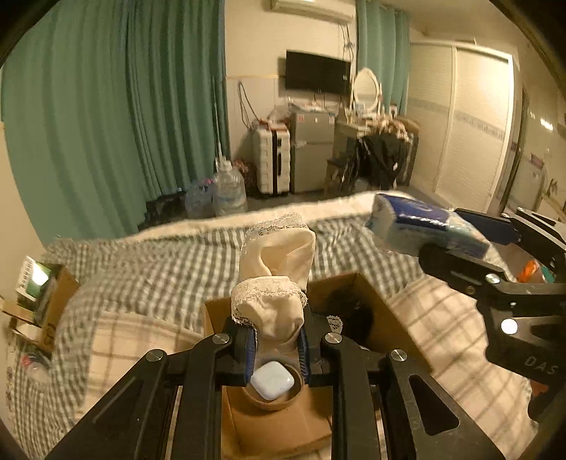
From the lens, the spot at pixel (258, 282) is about 0.1 m away.
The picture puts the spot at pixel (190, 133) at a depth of 1.8 m.
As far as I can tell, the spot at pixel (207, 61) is 1.4 m from the camera.
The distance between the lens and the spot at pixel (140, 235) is 0.6 m.
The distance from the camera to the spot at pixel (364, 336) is 0.3 m.
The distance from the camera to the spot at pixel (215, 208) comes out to 1.7 m.
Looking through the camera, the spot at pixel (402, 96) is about 2.0 m away.
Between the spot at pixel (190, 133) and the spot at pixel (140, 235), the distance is 1.6 m.
